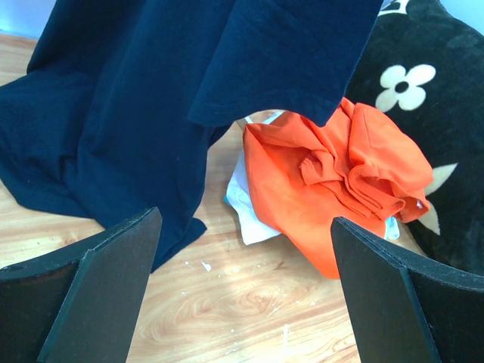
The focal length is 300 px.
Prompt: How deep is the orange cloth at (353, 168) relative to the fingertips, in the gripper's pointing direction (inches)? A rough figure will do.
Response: Roughly 8 in.

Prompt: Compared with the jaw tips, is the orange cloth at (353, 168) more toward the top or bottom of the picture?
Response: Top.

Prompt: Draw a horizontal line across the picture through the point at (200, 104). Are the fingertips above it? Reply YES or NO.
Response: NO.

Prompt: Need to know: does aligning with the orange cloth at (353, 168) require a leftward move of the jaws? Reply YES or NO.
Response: NO.

